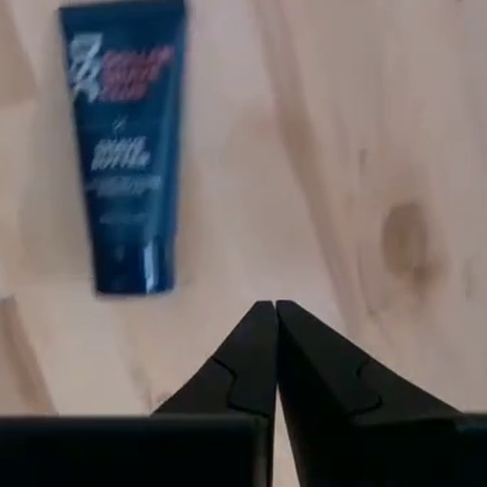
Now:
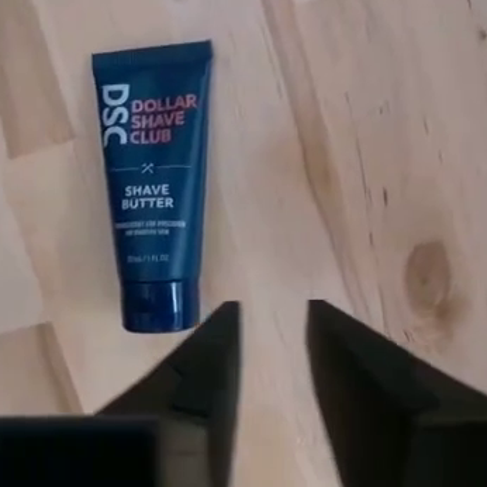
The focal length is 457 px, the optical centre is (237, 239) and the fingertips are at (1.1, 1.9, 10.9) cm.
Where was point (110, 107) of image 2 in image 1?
[78, 62]
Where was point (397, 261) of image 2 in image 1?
[375, 222]
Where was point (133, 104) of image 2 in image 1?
[103, 59]
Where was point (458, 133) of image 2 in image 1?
[434, 93]
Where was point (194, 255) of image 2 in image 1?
[170, 213]
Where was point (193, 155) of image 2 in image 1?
[168, 111]
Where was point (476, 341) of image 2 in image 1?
[451, 303]
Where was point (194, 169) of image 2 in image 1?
[169, 125]
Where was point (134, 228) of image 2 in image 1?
[106, 188]
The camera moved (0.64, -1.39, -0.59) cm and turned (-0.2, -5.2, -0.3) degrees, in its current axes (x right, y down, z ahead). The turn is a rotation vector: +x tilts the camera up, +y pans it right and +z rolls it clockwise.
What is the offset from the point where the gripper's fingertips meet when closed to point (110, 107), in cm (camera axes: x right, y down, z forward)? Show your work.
Same point in image 1: (78, 62)
Lens distortion: small
Without the rotation = (78, 62) rotated by (0.2, 5.2, 0.3) degrees = (124, 64)
Parallax in y = 64 - 107 = -43 px
Pixels from centre = 64 - 239 = -175 px
Depth = (focal length * move down - pixels from centre * move ahead) / parallax = (457 * (-1.39) - (-175) * (-0.59)) / (-43) = (-635.23 - 103.25) / (-43) = -738.48 / (-43) = 17.2 cm
Right of the camera = (x - centre x) * depth / focal length = (110 - 237) * 17.2 / 457 = -4.8 cm
Down from the camera = (y - centre y) * depth / focal length = (107 - 239) * 17.2 / 457 = -5.0 cm
From the fingertips = (right, down, depth) - fingertips = (-4.8, -5.0, 17.2) - (1.1, 1.9, 10.9) = (-5.9, -6.9, 6.3) cm
Is that point where the fingertips would close? no
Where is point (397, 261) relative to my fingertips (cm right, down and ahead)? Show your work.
Same point in image 1: (375, 222)
Lens distortion: small
Without the rotation = (375, 222) rotated by (0.2, 5.2, 0.3) degrees = (422, 221)
Parallax in y = 221 - 261 = -40 px
Pixels from centre = 221 - 239 = -18 px
Depth = (focal length * move down - pixels from centre * move ahead) / parallax = (457 * (-1.39) - (-18) * (-0.59)) / (-40) = (-635.23 - 10.62) / (-40) = -645.85 / (-40) = 16.1 cm
Right of the camera = (x - centre x) * depth / focal length = (397 - 237) * 16.1 / 457 = 5.6 cm
Down from the camera = (y - centre y) * depth / focal length = (261 - 239) * 16.1 / 457 = 0.8 cm
From the fingertips = (right, down, depth) - fingertips = (5.6, 0.8, 16.1) - (1.1, 1.9, 10.9) = (4.5, -1.1, 5.2) cm
Is that point where the fingertips would close? no
